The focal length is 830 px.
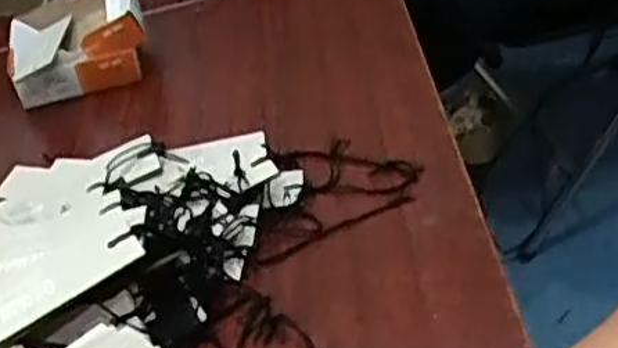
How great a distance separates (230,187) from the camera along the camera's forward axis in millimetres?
530

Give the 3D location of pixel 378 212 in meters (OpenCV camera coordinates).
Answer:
(0.045, 0.025, 0.542)

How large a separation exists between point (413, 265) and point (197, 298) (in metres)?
0.129

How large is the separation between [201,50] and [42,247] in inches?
13.28

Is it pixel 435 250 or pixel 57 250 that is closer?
pixel 57 250

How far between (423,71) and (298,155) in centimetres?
13.9

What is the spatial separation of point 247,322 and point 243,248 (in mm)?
53

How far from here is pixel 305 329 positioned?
0.464 meters

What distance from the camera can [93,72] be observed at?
2.294ft

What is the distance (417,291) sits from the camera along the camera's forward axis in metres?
0.484

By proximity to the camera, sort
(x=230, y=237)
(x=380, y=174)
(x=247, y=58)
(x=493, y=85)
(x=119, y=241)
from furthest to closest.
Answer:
(x=493, y=85)
(x=247, y=58)
(x=380, y=174)
(x=230, y=237)
(x=119, y=241)

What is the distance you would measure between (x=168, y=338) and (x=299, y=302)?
0.077 metres

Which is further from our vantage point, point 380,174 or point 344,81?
point 344,81

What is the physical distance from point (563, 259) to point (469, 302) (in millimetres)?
1156

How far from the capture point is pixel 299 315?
0.471 meters

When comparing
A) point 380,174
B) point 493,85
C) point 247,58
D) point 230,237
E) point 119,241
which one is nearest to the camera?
point 119,241

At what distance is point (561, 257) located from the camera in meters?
1.553

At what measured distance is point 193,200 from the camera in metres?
0.523

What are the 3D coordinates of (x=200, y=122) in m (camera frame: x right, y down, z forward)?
(-0.089, -0.042, 0.681)

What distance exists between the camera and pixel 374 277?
494mm

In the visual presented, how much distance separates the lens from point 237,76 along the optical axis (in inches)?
27.95

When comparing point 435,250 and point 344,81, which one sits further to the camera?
point 344,81

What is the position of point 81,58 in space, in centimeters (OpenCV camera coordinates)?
(-18.8, -9.5, 68.8)
